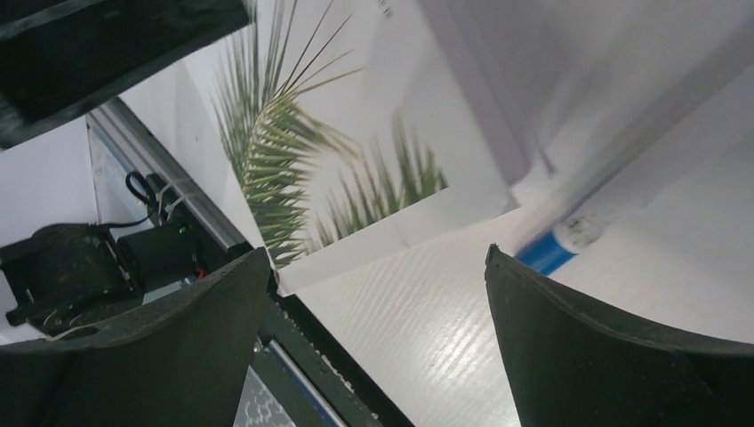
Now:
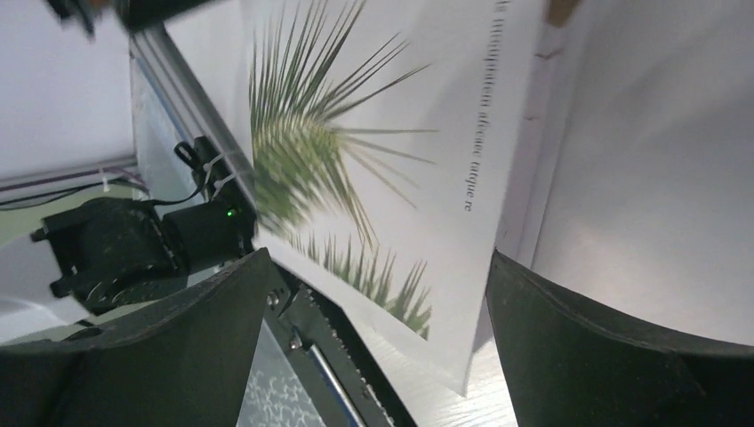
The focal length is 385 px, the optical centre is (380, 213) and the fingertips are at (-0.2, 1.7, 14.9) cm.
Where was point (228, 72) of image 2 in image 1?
[167, 111]
